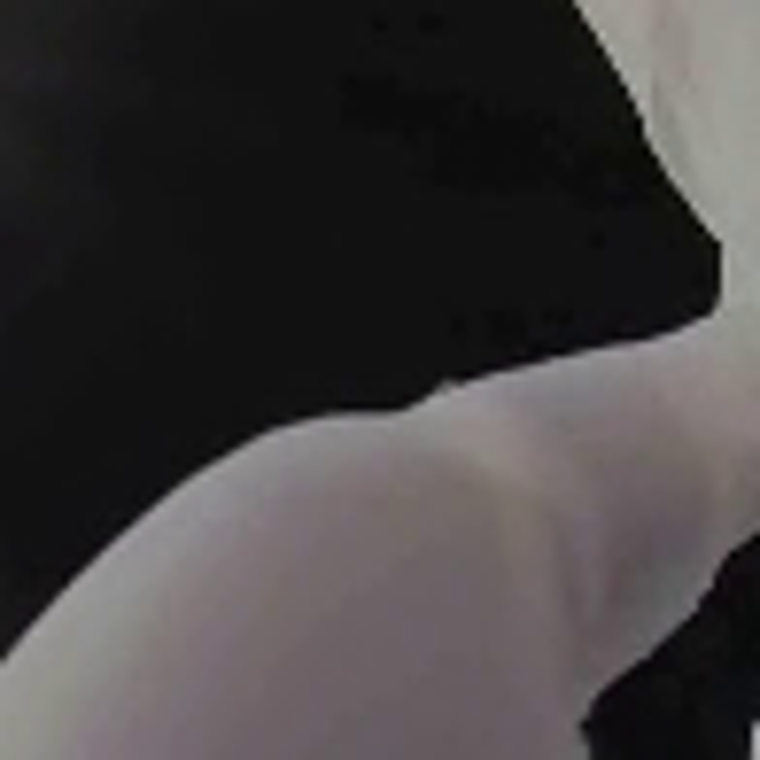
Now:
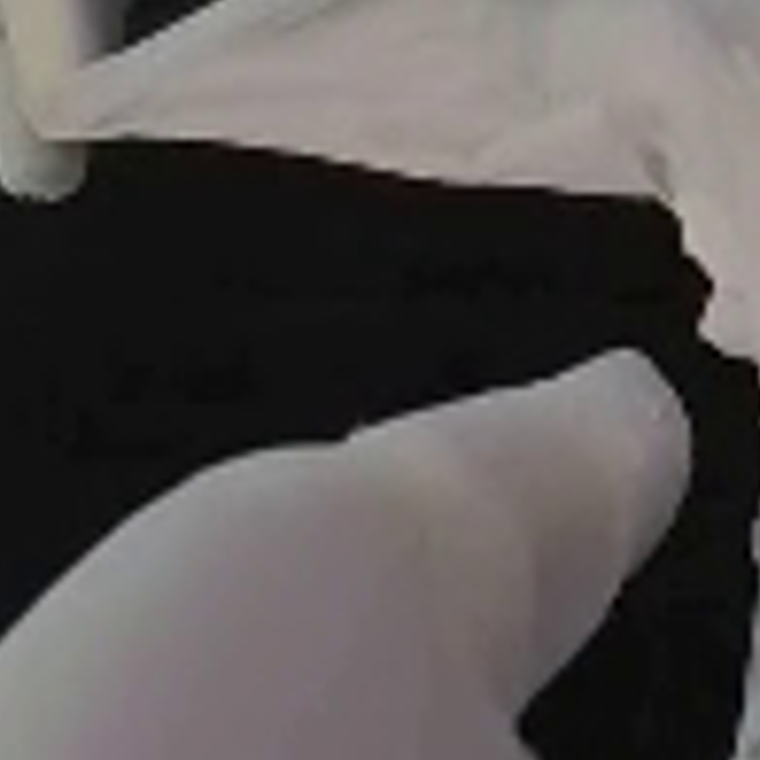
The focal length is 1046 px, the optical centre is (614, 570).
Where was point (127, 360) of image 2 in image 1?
[352, 5]
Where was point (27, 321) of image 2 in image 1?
out of view
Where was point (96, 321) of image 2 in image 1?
out of view
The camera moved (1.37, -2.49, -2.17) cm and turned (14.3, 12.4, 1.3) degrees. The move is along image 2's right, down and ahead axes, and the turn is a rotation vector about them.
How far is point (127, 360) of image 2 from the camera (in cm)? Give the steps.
Same point in image 1: (352, 5)
Lens distortion: too large to triangulate
Estimated depth: about 90.2 cm
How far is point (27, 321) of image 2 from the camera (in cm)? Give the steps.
Same point in image 1: out of view, so can't triangulate
Estimated depth: about 95.3 cm
